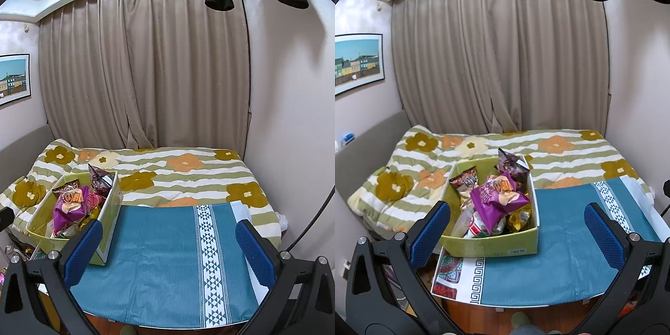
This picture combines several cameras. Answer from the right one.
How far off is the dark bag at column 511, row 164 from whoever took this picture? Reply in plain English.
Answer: I'd estimate 45.0 cm.
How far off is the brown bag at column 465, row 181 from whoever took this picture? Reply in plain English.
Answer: I'd estimate 48.1 cm.
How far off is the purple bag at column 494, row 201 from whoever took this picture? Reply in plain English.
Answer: I'd estimate 30.5 cm.
